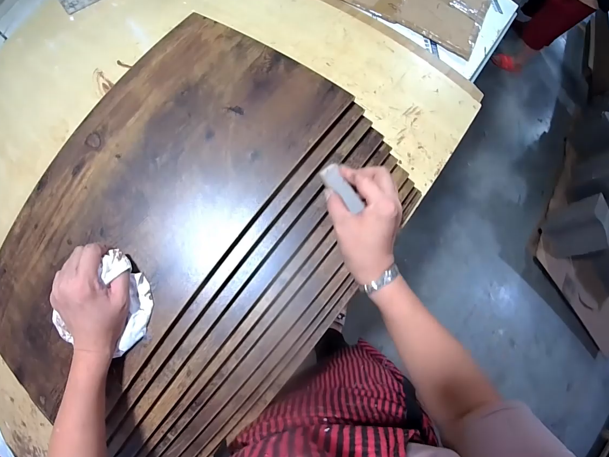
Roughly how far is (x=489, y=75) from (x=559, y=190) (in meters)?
0.707

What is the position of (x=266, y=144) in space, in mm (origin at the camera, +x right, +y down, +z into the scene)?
(-44, -97, 373)

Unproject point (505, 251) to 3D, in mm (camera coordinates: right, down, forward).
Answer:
(950, 94, 1354)

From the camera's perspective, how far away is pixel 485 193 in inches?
54.45

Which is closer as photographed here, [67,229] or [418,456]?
[418,456]

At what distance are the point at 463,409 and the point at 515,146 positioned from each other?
1616 millimetres

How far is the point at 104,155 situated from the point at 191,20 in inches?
9.57

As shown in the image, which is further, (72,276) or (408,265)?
(408,265)

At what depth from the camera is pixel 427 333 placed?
12.66 inches

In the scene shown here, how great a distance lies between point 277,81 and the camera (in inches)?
15.46

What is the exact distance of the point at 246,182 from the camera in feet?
1.189

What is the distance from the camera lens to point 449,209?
4.498ft

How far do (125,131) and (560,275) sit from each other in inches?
67.87

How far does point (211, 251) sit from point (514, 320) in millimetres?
1516

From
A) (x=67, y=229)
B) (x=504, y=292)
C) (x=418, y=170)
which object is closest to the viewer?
(x=67, y=229)

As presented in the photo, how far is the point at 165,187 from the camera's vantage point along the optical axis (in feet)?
1.172

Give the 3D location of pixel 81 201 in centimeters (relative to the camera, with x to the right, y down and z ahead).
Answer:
(-27.9, -3.9, 34.7)

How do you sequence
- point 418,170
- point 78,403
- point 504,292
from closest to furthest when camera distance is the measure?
point 78,403
point 418,170
point 504,292

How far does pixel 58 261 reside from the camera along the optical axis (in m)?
0.332

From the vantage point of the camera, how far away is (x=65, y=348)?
0.311 metres

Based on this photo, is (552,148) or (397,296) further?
(552,148)

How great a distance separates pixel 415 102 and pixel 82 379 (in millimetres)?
632

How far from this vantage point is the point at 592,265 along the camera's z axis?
3.879 ft
